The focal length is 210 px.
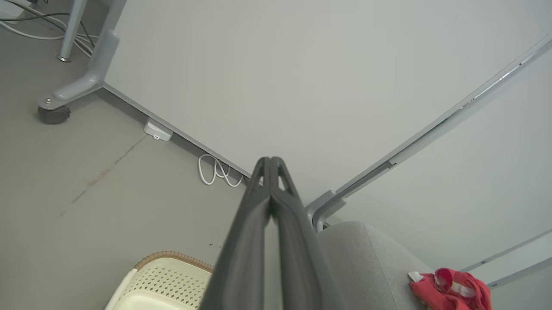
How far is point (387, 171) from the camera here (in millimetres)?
868

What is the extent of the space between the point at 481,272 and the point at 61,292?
1.738m

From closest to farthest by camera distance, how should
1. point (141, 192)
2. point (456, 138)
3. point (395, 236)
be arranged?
1. point (141, 192)
2. point (456, 138)
3. point (395, 236)

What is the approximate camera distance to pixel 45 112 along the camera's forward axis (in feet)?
1.673

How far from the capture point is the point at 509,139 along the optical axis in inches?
30.15

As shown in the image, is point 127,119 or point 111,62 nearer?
point 111,62

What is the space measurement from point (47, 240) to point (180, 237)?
0.910ft

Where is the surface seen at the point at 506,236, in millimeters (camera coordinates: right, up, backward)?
(1274, -483, -1083)

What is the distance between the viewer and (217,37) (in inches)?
23.50

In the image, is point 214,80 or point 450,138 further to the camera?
point 450,138

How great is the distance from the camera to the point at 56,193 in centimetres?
45.4

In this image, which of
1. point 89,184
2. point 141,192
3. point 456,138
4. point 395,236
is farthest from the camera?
point 395,236

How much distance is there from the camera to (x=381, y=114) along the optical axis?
0.732 meters

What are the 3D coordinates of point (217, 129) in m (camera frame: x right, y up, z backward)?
(-0.210, 0.069, -0.761)

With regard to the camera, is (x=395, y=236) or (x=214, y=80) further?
(x=395, y=236)

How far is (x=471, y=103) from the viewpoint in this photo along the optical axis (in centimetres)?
70.3

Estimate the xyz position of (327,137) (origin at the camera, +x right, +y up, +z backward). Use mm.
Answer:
(192, 44, -781)

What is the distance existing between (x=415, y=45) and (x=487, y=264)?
4.253 feet

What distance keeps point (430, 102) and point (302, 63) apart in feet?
1.529

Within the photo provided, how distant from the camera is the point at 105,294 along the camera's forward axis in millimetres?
401

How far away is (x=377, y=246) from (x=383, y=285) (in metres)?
0.115

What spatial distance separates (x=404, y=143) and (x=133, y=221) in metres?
0.922

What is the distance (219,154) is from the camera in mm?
820
